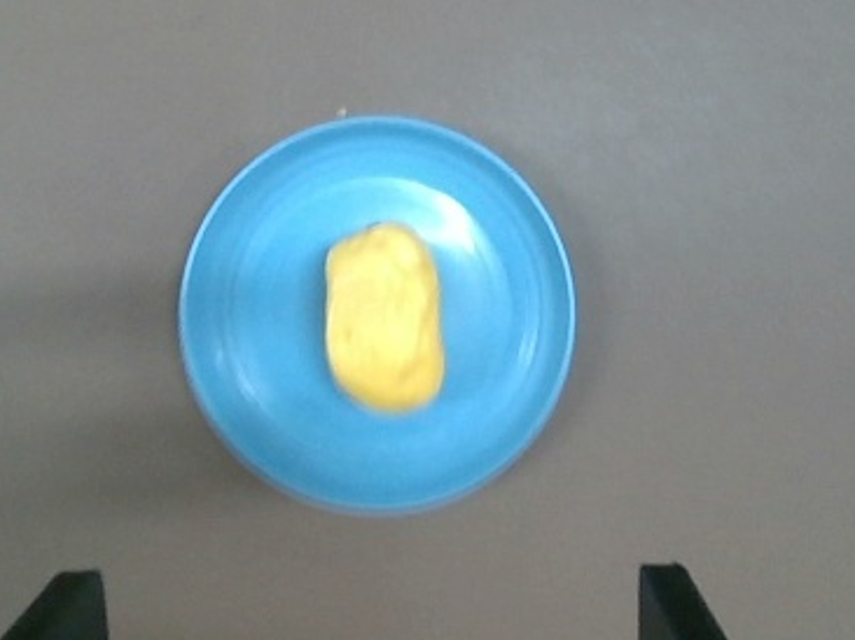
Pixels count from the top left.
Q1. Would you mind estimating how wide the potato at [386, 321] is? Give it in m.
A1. approx. 0.055 m

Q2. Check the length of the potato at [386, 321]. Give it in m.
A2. approx. 0.093 m

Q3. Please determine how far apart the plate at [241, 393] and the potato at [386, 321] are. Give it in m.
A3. approx. 0.090 m

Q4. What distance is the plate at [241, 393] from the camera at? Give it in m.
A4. approx. 0.462 m

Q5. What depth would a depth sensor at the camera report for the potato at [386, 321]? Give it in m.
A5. approx. 0.432 m

